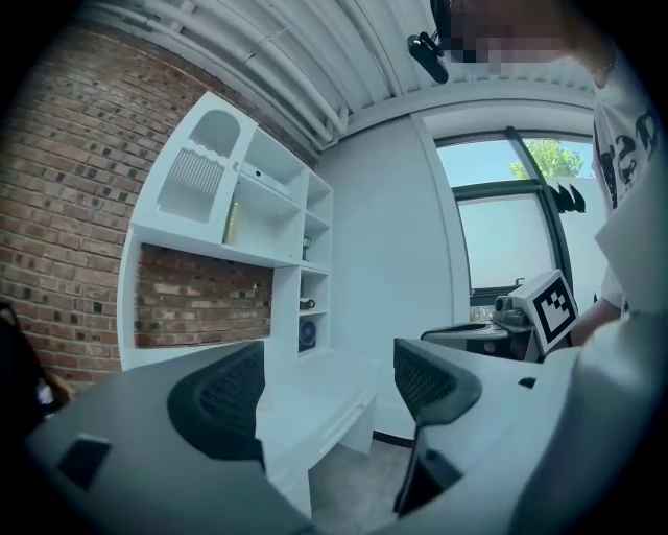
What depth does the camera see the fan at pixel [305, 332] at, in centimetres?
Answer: 90.7 centimetres
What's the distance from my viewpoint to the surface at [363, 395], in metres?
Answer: 0.568 metres
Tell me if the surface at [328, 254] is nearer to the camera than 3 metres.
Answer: yes
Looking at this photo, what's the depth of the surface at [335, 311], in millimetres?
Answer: 1101 millimetres
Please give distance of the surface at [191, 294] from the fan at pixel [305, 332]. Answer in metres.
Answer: 0.663 metres
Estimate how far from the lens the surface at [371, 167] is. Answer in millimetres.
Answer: 1219 millimetres
